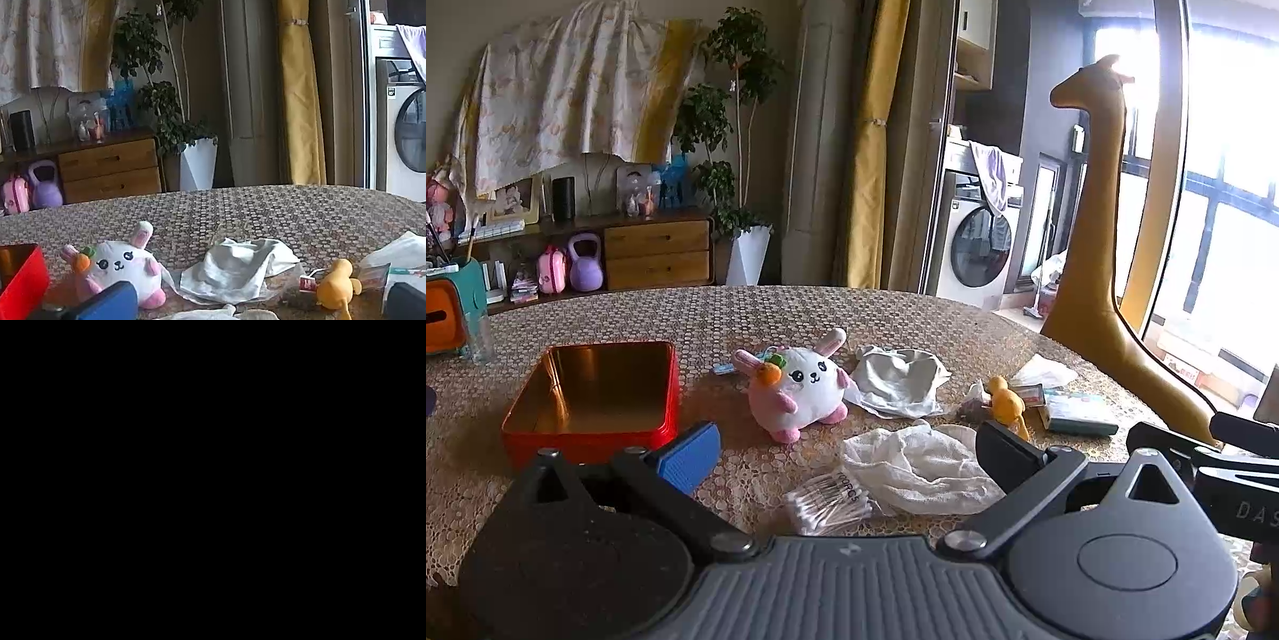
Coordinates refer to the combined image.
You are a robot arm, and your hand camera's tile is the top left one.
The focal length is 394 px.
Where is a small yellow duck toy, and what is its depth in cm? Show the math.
Position in the image: (338, 285)
Edge pixels: (316, 287), (354, 296)
Span in pixels = √((354 - 316)² + (296 - 287)²) = 39 px
Real span ≈ 4.4 cm
Depth = focal length × real span / span in pixels = 394 × 4.4 / 39 = 44.5 cm
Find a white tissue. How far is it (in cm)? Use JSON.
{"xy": [403, 249], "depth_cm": 51.3}
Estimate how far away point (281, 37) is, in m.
1.73
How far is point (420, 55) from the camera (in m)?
1.87
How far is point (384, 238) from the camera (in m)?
0.62
